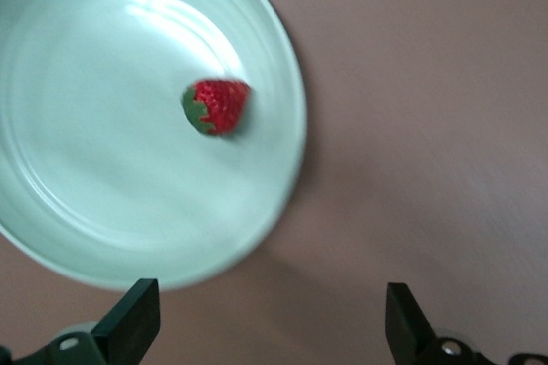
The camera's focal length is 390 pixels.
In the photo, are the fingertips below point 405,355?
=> nope
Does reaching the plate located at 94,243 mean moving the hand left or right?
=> left
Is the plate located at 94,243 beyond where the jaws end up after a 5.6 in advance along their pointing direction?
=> nope
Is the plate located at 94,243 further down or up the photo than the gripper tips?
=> up
